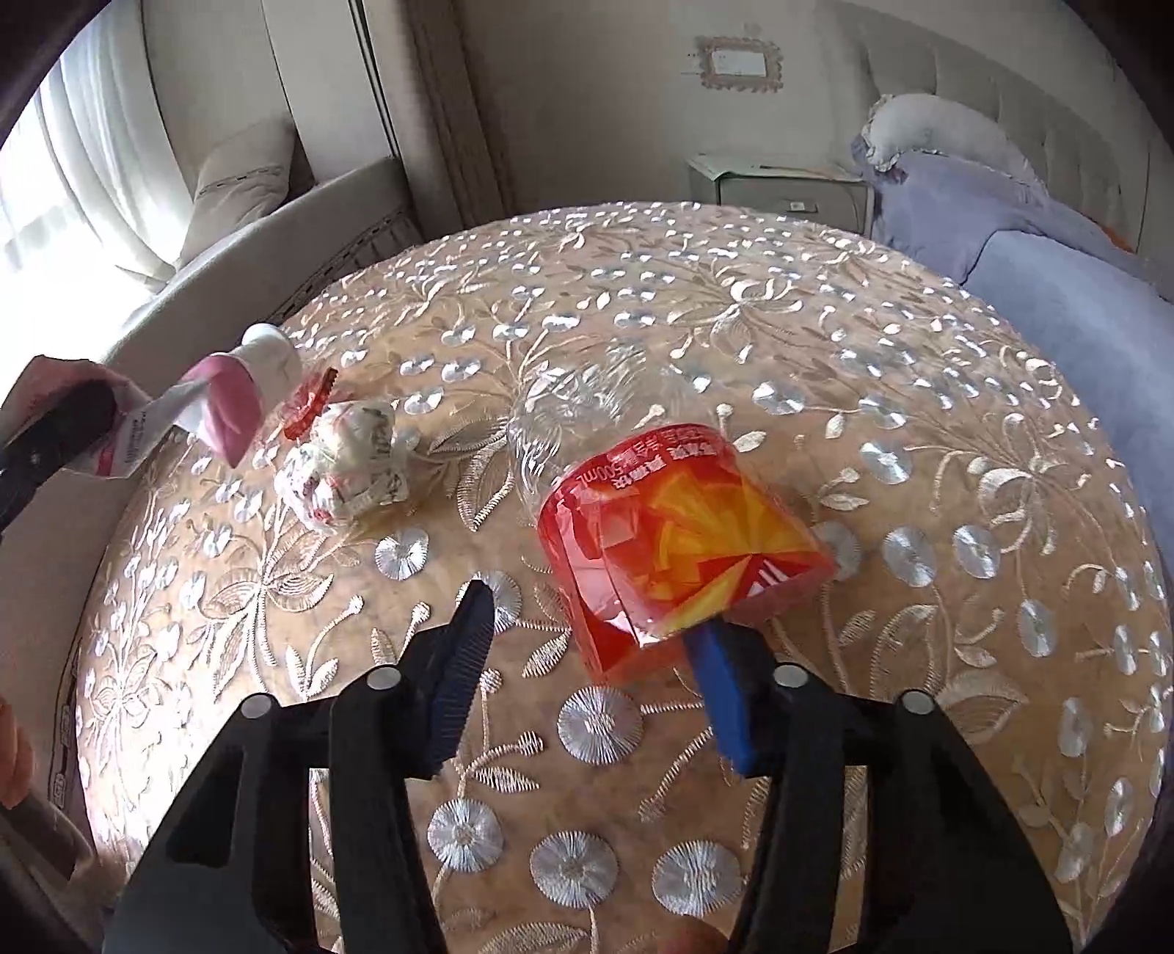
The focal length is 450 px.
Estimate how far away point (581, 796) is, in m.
0.10
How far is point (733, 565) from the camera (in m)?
0.10
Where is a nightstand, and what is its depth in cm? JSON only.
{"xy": [829, 197], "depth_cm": 90.1}
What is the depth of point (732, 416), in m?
0.19
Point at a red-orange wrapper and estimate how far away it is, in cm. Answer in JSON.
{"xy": [658, 538], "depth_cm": 10.5}
